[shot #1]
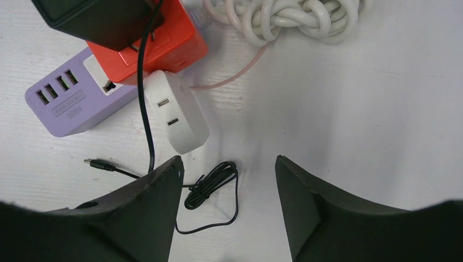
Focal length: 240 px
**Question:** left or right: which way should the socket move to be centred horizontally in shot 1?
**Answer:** right

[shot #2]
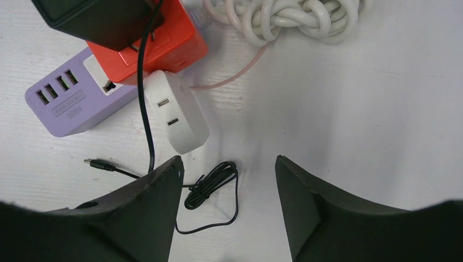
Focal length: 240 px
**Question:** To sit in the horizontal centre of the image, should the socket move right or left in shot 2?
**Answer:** right

